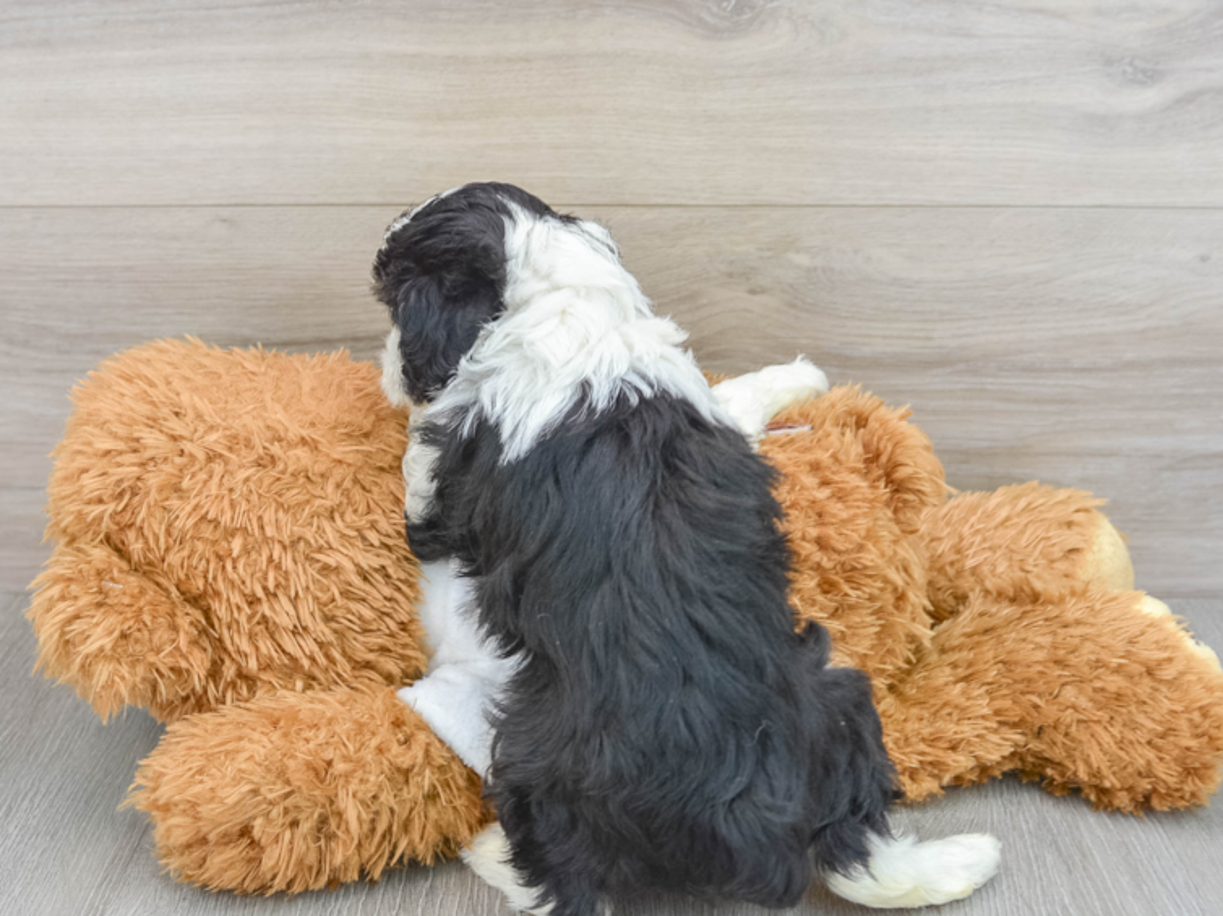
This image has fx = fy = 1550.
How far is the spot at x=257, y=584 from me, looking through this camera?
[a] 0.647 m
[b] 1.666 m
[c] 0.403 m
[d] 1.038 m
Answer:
[a] 0.647 m
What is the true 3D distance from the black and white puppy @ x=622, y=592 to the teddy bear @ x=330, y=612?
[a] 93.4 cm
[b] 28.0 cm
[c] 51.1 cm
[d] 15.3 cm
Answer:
[d] 15.3 cm
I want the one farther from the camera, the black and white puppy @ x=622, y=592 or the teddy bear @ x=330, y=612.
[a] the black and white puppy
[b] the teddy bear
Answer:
[b] the teddy bear
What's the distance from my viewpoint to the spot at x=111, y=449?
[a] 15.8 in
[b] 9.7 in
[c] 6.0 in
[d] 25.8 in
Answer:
[d] 25.8 in
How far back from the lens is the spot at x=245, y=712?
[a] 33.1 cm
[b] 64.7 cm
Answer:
[b] 64.7 cm
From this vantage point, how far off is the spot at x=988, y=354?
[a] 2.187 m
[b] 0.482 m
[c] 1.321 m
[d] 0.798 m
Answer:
[d] 0.798 m
